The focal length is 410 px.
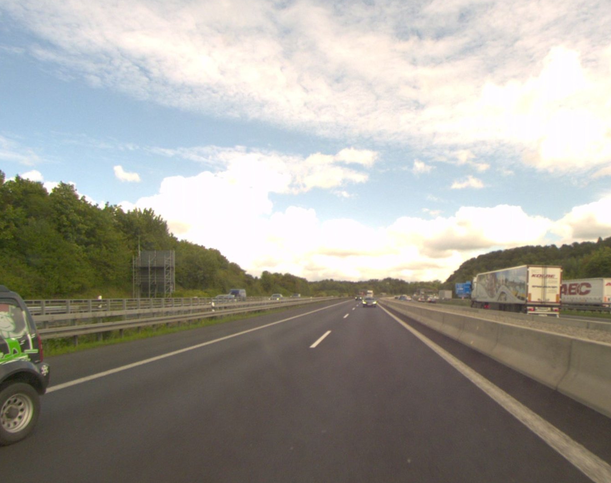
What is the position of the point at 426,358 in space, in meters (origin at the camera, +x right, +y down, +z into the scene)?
(3.12, 2.97, 9.86)

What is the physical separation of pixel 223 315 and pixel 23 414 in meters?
24.9

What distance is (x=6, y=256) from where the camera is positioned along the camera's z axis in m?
42.4

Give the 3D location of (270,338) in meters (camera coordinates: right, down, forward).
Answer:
(-1.29, 4.01, 16.99)

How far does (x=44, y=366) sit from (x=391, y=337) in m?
12.1

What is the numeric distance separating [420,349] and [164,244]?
61640mm

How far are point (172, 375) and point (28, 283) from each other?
38.3 metres

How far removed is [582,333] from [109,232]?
5650 centimetres

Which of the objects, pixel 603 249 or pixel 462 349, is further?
pixel 603 249

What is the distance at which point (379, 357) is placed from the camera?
10431 millimetres

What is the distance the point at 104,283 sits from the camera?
55487 millimetres

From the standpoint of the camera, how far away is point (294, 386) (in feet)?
24.9

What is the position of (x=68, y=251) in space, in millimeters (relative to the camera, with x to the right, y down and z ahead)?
(-23217, 1545, 46266)

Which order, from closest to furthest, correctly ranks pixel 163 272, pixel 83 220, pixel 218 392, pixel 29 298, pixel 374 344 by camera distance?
1. pixel 218 392
2. pixel 374 344
3. pixel 29 298
4. pixel 83 220
5. pixel 163 272

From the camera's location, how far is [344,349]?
485 inches

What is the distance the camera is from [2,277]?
3965 cm

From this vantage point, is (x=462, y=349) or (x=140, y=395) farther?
(x=462, y=349)

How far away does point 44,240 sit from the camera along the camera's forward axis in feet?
144

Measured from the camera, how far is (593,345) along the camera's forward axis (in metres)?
6.91

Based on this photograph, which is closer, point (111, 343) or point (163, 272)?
point (111, 343)

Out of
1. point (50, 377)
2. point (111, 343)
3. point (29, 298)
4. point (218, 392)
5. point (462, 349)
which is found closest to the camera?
point (50, 377)

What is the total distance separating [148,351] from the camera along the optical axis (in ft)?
45.8

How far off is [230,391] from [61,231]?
52.4m
